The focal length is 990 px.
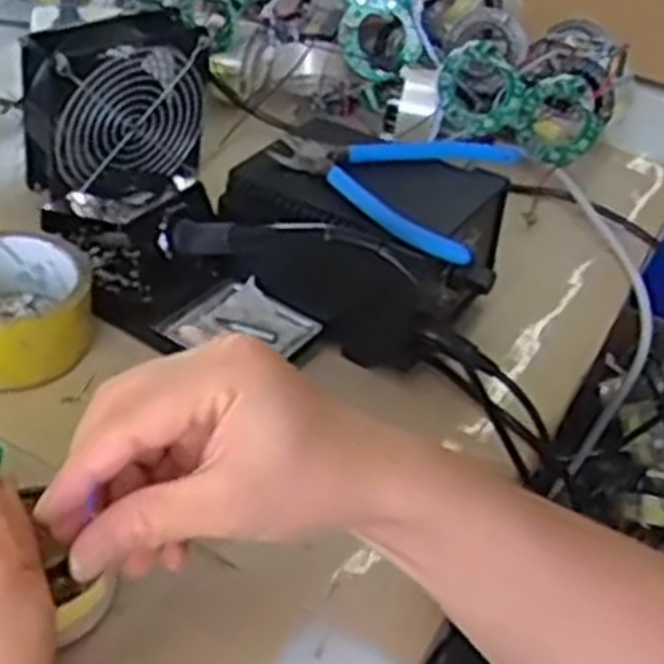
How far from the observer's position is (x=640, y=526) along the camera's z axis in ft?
3.316

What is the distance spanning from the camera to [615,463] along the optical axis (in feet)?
3.528

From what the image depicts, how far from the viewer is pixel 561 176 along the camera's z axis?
75.7 centimetres

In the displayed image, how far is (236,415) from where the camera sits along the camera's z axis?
38.0cm

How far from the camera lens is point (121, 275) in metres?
0.617

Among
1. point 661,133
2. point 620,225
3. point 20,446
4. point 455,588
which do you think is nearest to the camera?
point 455,588

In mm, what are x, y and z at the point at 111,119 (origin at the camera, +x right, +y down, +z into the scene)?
(-144, -138, 637)

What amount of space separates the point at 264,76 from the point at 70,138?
0.687 ft

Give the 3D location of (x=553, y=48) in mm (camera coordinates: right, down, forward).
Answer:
(178, -227, 789)

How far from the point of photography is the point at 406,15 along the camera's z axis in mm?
780

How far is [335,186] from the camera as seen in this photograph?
56.6 centimetres

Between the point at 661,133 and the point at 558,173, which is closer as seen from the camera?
the point at 558,173

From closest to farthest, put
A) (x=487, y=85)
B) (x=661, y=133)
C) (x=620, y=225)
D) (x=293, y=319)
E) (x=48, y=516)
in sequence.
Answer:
(x=48, y=516)
(x=293, y=319)
(x=620, y=225)
(x=487, y=85)
(x=661, y=133)

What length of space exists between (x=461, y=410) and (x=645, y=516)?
51.3 cm

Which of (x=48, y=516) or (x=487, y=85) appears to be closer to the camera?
(x=48, y=516)

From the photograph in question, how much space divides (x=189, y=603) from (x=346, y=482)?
0.357 ft

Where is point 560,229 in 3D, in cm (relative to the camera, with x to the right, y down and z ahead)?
(16.7, -7.5, 72.8)

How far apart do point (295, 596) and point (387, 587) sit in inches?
1.67

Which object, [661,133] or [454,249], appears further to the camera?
[661,133]

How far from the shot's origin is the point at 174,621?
17.48 inches

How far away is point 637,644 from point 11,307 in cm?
37.6

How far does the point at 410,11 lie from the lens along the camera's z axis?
0.777m

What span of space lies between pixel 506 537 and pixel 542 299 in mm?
342
